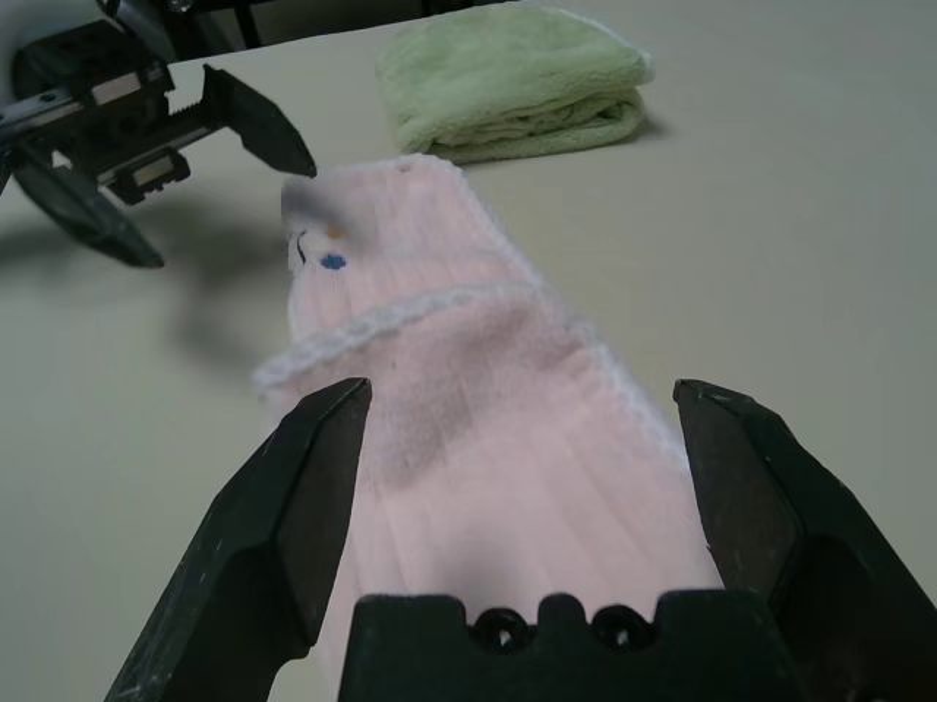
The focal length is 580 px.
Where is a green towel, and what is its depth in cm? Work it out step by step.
Location: (495, 81)
Opposite edges: (384, 93), (651, 67)
Size in the image = √((651 − 384)² + (93 − 67)²) = 268 px
Actual size ≈ 17.9 cm
Depth = focal length × actual size / size in the image = 580 × 17.9 / 268 = 38.7 cm
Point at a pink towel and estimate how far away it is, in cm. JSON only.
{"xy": [524, 476], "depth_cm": 19.7}
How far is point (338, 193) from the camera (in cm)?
33.0
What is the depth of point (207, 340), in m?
0.28
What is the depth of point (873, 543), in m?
0.07
